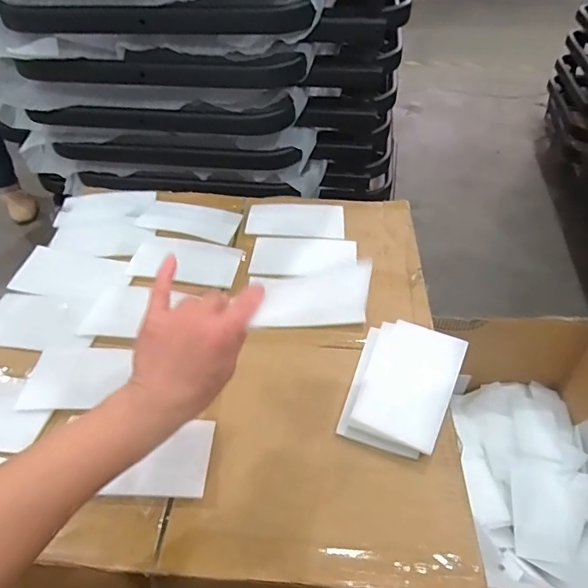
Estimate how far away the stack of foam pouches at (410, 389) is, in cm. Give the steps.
Edges: (422, 326), (382, 449)
Actual size ≈ 13.4 cm
Apparent size = sqrt((422 - 382)^2 + (449 - 326)^2) = 129 px
Focal length ≈ 460 px
Distance from the camera = focal length * actual size / apparent size = 460 * 13.4 / 129 = 47.8 cm
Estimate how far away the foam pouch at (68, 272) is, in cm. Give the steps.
Edges: (20, 267), (126, 284)
Actual size ≈ 13.8 cm
Apparent size = sqrt((126 - 20)^2 + (284 - 267)^2) = 107 px
Distance from the camera = focal length * actual size / apparent size = 460 * 13.8 / 107 = 59.3 cm
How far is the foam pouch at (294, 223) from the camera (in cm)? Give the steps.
Edges: (246, 218), (344, 222)
Actual size ≈ 14.8 cm
Apparent size = sqrt((344 - 246)^2 + (222 - 218)^2) = 98 px
Distance from the camera = focal length * actual size / apparent size = 460 * 14.8 / 98 = 69.5 cm
